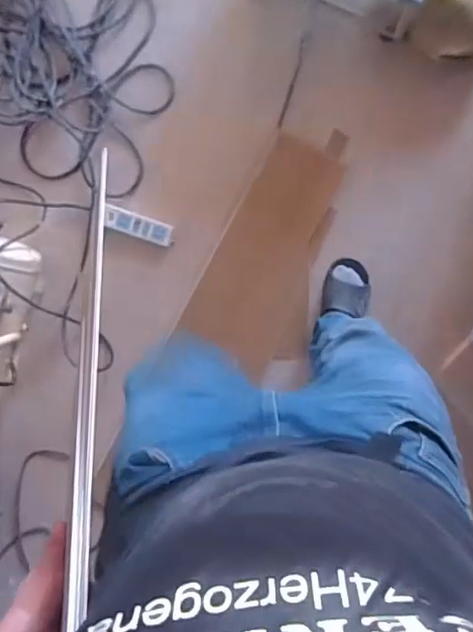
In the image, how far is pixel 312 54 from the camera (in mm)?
1404

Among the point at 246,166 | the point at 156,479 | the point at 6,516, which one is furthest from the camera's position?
the point at 6,516

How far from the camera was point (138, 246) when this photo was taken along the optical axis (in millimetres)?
1468

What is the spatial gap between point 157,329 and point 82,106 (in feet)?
1.91

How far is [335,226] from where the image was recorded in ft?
5.12

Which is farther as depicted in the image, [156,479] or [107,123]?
[107,123]

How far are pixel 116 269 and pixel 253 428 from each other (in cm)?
94.6

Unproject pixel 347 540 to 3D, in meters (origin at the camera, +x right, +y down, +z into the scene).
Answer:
(0.062, 0.124, 0.312)

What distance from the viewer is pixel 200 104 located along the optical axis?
4.659 ft

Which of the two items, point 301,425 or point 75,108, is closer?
point 301,425

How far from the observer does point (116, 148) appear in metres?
1.45

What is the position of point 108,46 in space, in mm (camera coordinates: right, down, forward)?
(-307, -658, 1418)

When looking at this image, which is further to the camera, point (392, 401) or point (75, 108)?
point (75, 108)

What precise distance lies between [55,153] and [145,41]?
1.156ft

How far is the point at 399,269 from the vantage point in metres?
1.53

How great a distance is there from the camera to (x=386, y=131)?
4.854 ft

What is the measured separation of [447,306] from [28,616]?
1206mm

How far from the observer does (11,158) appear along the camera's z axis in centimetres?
146.6

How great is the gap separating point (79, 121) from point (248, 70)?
434 millimetres

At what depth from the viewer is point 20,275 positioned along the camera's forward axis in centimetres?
139.2

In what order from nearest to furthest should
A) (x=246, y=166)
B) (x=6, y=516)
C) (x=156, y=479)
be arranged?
1. (x=156, y=479)
2. (x=246, y=166)
3. (x=6, y=516)

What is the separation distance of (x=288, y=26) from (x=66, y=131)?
59.8 cm

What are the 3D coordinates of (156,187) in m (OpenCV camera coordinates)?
(-0.200, -0.325, 1.463)
